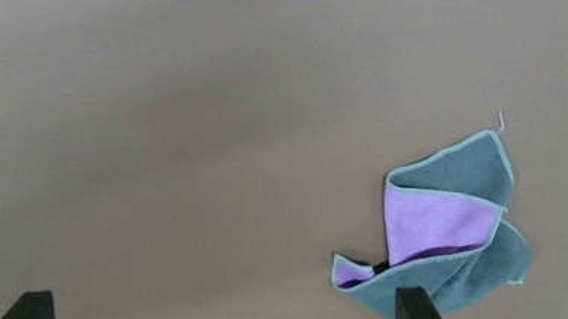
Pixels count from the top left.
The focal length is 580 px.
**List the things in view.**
A two-tone blue-grey and purple cloth lies on a plain brownish-grey surface, with dark gripper tips at the bottom edge.

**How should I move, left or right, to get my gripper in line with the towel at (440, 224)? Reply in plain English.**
Right.

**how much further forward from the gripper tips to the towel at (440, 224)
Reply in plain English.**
388 mm or so.

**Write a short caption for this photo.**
Two-tone cloth on a plain surface

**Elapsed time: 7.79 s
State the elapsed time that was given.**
The elapsed time given is 7.79 s.

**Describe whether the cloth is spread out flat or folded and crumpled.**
The cloth is loosely folded and crumpled.

